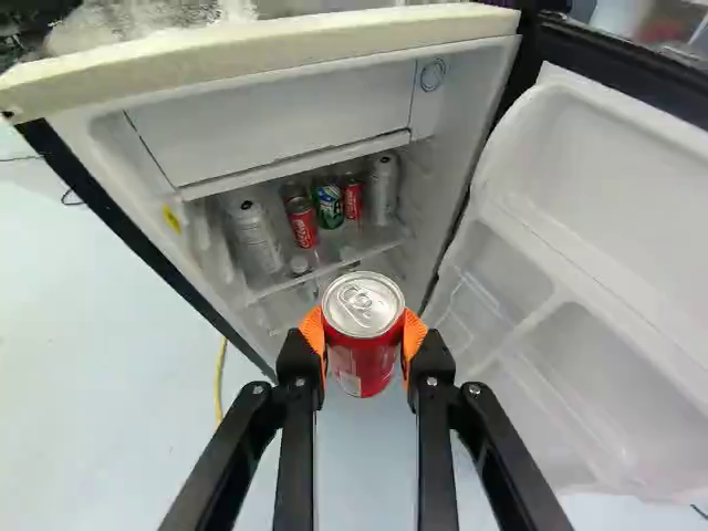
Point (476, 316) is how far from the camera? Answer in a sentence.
I'd say 42.8cm.
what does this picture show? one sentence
A gripper with orange tips holds a red can in front of an open mini fridge with more drink cans inside.
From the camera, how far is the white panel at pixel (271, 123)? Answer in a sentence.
It's about 30.3cm away.
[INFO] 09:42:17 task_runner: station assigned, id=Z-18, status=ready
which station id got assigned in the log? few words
Station Z-18
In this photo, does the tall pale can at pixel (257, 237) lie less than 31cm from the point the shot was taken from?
no
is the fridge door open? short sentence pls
Yes, the fridge door is open.
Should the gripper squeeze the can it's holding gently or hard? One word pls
Gently
